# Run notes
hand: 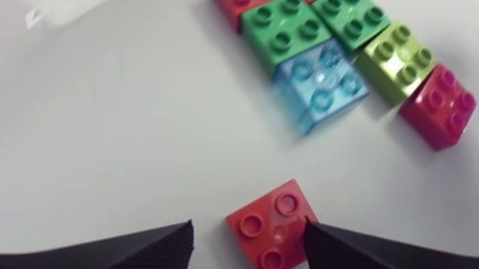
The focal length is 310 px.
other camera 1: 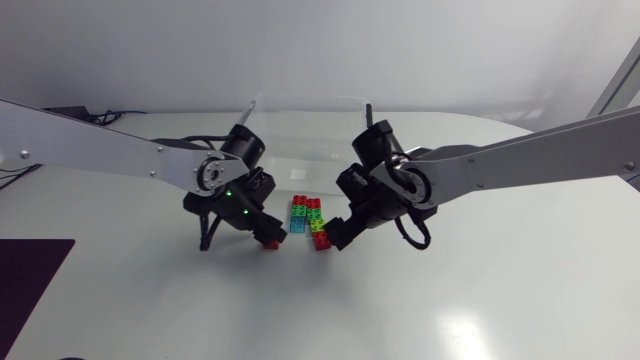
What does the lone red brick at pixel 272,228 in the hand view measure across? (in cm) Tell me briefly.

Just about 3.2 cm.

